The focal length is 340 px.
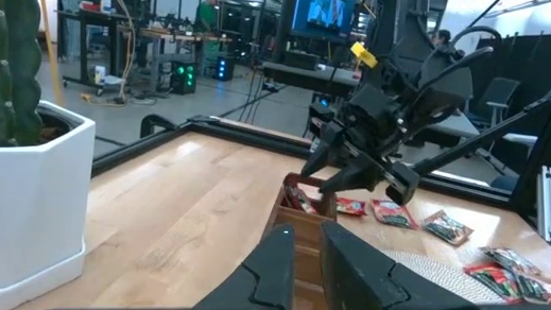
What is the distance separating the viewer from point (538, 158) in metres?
0.665

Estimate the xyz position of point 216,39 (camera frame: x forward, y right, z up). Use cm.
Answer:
(420.4, -71.7, 138.7)

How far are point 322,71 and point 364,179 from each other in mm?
917

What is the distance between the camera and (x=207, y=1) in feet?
13.793

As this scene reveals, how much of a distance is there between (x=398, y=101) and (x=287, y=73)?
2.802 ft

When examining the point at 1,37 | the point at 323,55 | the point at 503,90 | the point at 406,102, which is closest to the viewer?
the point at 1,37

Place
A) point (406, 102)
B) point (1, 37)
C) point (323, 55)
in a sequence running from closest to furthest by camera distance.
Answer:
point (1, 37) → point (406, 102) → point (323, 55)

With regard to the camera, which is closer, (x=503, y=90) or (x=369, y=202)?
(x=369, y=202)

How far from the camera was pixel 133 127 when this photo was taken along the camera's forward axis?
318.2 cm

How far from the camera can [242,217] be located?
47.2cm

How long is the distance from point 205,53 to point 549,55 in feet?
12.622

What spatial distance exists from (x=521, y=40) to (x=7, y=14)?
196.45 inches

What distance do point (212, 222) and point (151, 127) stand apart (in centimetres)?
37.1

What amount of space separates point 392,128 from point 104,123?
3234 mm

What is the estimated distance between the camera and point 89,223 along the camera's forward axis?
0.392 metres

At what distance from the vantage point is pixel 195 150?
2.247 feet

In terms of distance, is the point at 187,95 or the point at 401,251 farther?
the point at 187,95

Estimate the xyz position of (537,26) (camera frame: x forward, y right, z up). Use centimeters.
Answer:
(397.0, 297.8, 146.2)

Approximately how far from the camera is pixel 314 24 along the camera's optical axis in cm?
128.5

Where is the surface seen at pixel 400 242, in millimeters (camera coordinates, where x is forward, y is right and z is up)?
(489, 180, -126)

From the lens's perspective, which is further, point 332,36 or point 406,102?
point 332,36

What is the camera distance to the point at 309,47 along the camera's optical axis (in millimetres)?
1315

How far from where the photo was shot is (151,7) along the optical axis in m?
3.973
